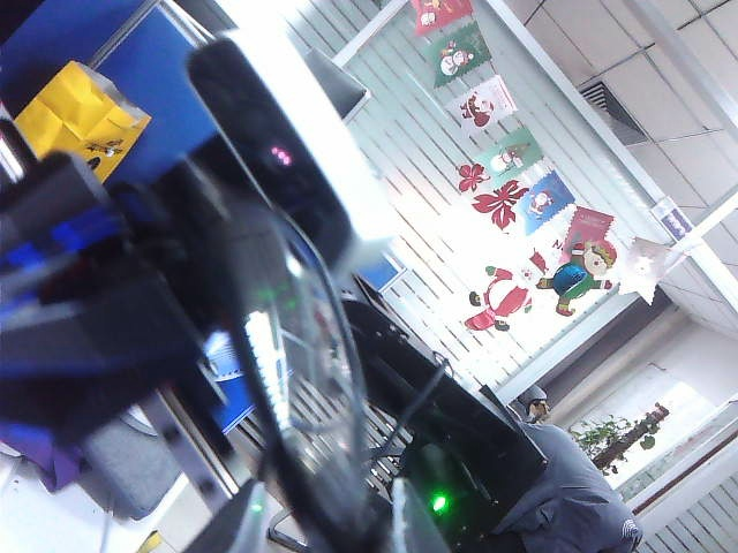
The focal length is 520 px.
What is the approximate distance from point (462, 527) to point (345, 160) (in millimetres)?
380

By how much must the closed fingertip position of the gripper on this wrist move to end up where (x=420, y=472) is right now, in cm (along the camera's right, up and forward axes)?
(4.1, -11.1, 30.6)

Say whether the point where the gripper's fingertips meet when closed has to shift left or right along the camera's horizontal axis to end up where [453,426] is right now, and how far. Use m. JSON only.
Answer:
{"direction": "right", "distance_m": 0.064}

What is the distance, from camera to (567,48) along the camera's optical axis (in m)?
3.375

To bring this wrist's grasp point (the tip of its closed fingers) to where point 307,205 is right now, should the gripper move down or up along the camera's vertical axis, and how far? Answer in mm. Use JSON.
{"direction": "up", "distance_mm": 58}

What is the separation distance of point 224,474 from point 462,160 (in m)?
2.014

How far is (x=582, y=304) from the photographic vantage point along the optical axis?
82.38 inches

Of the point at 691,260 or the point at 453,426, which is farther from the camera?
the point at 691,260

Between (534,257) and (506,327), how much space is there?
0.991 ft

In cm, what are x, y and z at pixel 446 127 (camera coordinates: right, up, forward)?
(26.9, 59.6, 207.3)

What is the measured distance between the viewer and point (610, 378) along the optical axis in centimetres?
373.9

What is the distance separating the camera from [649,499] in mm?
2301

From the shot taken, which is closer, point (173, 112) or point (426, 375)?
point (426, 375)

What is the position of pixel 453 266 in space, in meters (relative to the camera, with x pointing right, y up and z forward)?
(0.301, 0.045, 2.097)

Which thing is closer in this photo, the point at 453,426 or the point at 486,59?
the point at 453,426

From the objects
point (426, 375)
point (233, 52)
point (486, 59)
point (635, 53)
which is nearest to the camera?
point (233, 52)

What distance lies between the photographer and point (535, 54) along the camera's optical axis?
2.049 m

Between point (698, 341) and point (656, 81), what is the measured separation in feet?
6.008

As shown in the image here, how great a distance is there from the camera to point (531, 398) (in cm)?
311.3

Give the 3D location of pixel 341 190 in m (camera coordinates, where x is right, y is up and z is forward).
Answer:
(-0.010, 0.024, 0.141)

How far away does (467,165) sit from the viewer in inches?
81.80

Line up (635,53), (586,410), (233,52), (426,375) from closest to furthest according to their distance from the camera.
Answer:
1. (233,52)
2. (426,375)
3. (635,53)
4. (586,410)

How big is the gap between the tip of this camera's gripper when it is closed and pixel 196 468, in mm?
93

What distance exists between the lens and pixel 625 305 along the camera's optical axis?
6.842 feet

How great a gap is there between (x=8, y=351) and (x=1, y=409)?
0.106ft

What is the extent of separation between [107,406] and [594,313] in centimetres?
214.9

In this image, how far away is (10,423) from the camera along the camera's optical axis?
14.7cm
